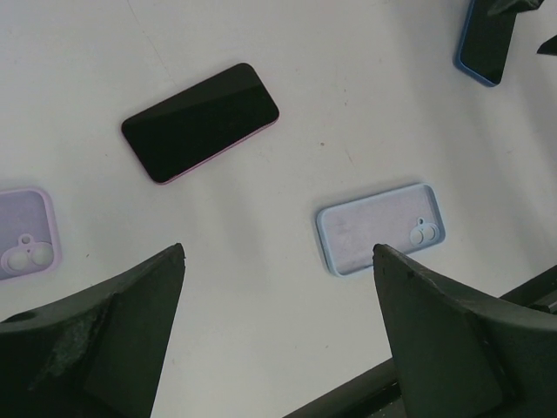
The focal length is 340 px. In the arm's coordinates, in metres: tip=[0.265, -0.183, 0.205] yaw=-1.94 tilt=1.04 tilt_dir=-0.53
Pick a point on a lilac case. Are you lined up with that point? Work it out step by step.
Lilac case: at (30, 243)
Spot straight below the gripper: (228, 255)
Gap right in the picture: about -0.172 m
Gap up in the picture: about 0.010 m
Picture right, in the arm's axes = (cos(yaw), sin(yaw)) = (cos(-1.94), sin(-1.94)) = (-0.361, -0.933)
Picture up, in the arm's axes = (-sin(yaw), cos(yaw)) = (0.933, -0.361)
Move = gap right * picture right + gap up * picture up = -0.172 * (-0.361, -0.933) + 0.010 * (0.933, -0.361) = (0.071, 0.157) m
Target = tip + move = (0.265, -0.183) + (0.071, 0.157) = (0.336, -0.026) m
Distance to move = sqrt(0.071^2 + 0.157^2) = 0.172 m
Lined up (within 0.02 m)? 0.172 >= 0.02, so no
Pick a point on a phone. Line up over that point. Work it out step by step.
Phone: at (192, 126)
Spot straight below the gripper: (228, 255)
Gap right in the picture: about -0.039 m
Gap up in the picture: about 0.125 m
Picture right, in the arm's axes = (cos(yaw), sin(yaw)) = (cos(-1.94), sin(-1.94)) = (-0.361, -0.933)
Picture up, in the arm's axes = (-sin(yaw), cos(yaw)) = (0.933, -0.361)
Move = gap right * picture right + gap up * picture up = -0.039 * (-0.361, -0.933) + 0.125 * (0.933, -0.361) = (0.131, -0.009) m
Target = tip + move = (0.265, -0.183) + (0.131, -0.009) = (0.396, -0.192) m
Distance to move = sqrt(0.131^2 + (-0.009)^2) = 0.131 m
Lined up before the move (within 0.02 m)? 0.131 >= 0.02, so no
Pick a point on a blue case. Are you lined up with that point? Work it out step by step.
Blue case: at (401, 218)
Spot straight below the gripper: (228, 255)
Gap right in the picture: about 0.196 m
Gap up in the picture: about 0.042 m
Picture right, in the arm's axes = (cos(yaw), sin(yaw)) = (cos(-1.94), sin(-1.94)) = (-0.361, -0.933)
Picture up, in the arm's axes = (-sin(yaw), cos(yaw)) = (0.933, -0.361)
Move = gap right * picture right + gap up * picture up = 0.196 * (-0.361, -0.933) + 0.042 * (0.933, -0.361) = (-0.032, -0.198) m
Target = tip + move = (0.265, -0.183) + (-0.032, -0.198) = (0.233, -0.381) m
Distance to move = sqrt((-0.032)^2 + (-0.198)^2) = 0.201 m
Lined up (within 0.02 m)? 0.201 >= 0.02, so no
